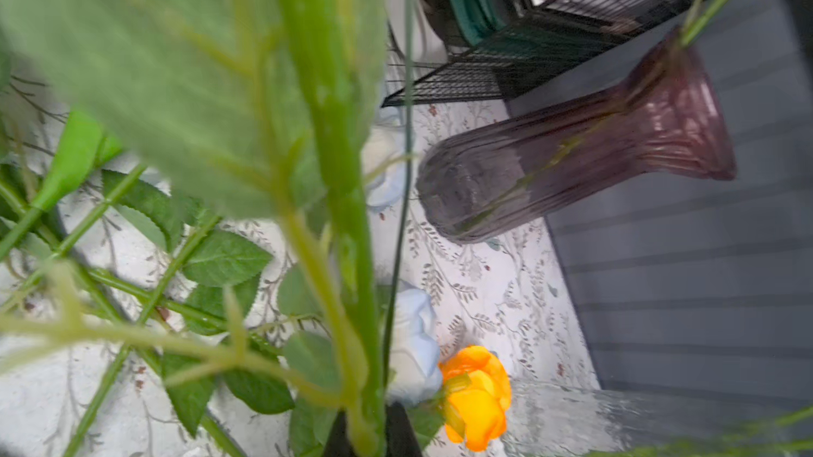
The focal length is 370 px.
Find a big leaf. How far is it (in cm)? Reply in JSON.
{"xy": [227, 259], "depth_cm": 21.5}
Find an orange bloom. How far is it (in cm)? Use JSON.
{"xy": [477, 395], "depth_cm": 26.9}
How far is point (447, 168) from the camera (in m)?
0.334
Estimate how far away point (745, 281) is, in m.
0.405
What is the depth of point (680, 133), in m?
0.203
